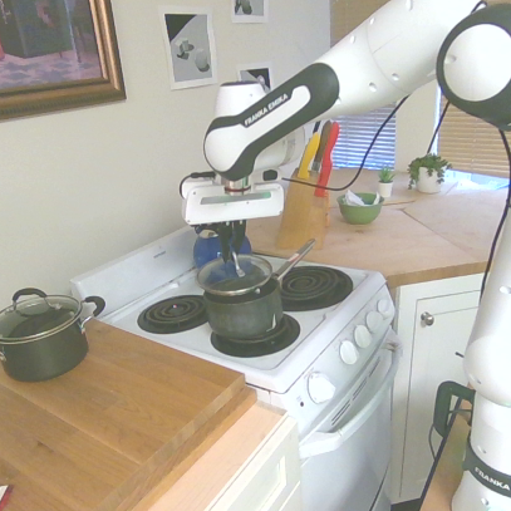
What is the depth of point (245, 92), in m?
0.838
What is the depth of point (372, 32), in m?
0.609
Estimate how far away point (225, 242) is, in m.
1.003
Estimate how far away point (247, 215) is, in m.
0.981
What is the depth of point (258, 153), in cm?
74.5
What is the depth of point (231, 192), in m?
0.933
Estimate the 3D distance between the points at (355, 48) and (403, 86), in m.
0.076
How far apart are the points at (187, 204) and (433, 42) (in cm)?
49.9
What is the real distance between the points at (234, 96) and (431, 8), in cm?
36.3
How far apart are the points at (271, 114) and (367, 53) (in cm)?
14.7
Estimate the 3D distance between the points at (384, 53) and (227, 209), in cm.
43.5
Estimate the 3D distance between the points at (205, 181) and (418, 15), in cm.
47.2
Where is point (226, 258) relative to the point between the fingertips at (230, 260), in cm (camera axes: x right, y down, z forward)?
-0.7, -0.5, -1.9
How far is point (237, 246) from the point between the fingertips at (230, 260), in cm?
4.0
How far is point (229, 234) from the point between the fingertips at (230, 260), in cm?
6.8
